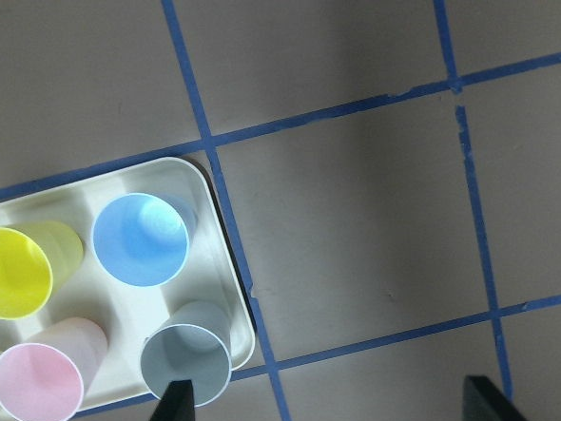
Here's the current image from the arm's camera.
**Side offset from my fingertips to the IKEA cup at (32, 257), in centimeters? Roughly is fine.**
25 to the left

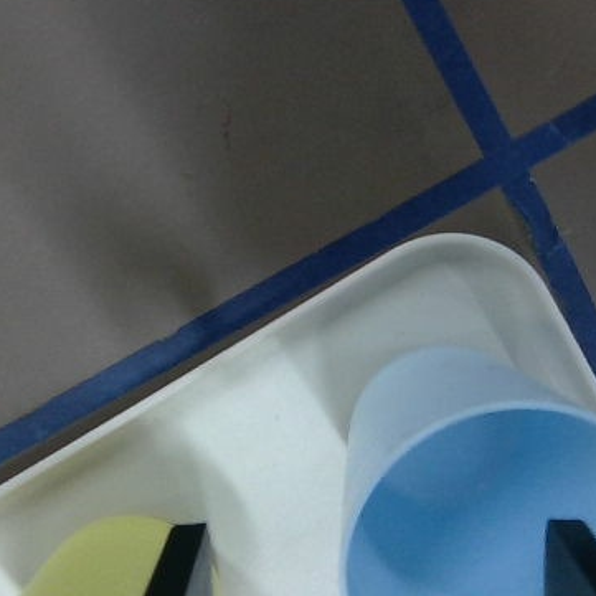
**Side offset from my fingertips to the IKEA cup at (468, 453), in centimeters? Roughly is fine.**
4 to the right

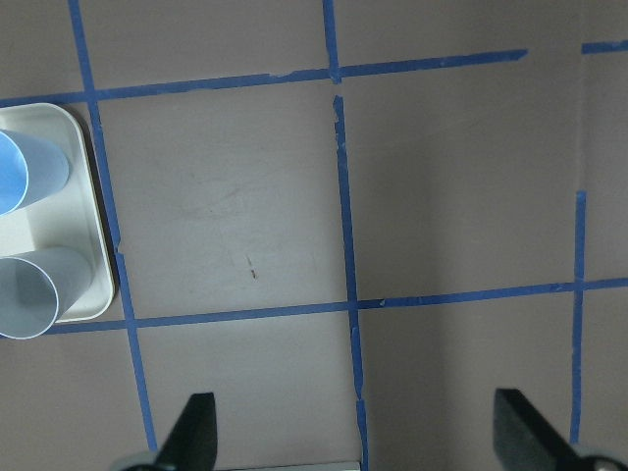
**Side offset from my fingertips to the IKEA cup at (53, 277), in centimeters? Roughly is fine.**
25 to the left

